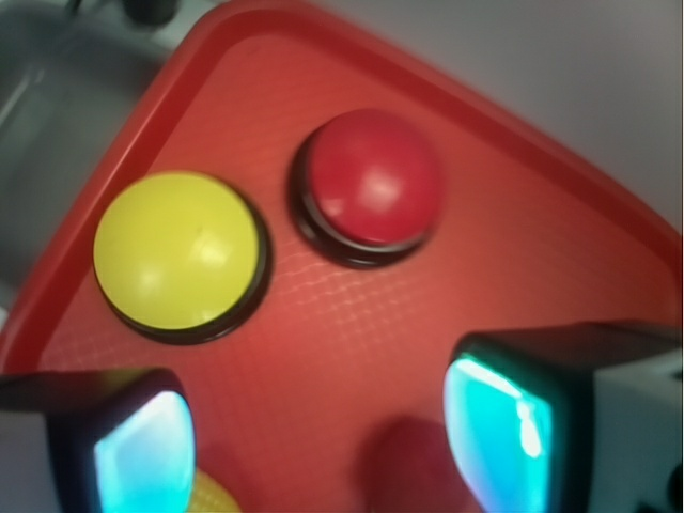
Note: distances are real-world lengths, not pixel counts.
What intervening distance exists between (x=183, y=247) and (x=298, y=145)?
9.4 cm

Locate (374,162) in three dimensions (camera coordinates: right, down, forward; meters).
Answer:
(0.023, -0.046, 0.166)

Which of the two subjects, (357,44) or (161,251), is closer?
(161,251)

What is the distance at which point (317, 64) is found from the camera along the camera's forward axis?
0.214 metres

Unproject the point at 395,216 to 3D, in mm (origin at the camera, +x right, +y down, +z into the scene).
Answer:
(34, -21, 167)

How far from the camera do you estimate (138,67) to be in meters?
0.208

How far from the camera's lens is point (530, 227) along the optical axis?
0.223 m

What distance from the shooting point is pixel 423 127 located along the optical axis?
0.721 feet

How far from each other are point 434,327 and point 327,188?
0.101 metres

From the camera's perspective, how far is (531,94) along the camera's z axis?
24.5 cm

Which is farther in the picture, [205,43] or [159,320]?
[205,43]

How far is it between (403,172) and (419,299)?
74 millimetres

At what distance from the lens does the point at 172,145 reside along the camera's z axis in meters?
0.190

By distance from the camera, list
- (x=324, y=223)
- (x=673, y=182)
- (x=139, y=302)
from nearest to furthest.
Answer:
(x=139, y=302) → (x=324, y=223) → (x=673, y=182)

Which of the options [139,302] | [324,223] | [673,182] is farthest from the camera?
[673,182]

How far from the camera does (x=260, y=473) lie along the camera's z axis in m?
0.172

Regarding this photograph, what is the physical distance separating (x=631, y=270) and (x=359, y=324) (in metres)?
0.204

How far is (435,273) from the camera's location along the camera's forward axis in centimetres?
20.5

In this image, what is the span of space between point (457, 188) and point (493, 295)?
2.71 inches

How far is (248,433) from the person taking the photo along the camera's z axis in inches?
6.87

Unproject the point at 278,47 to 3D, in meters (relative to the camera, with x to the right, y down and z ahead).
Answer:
(-0.029, -0.131, 0.211)

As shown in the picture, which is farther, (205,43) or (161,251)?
(205,43)
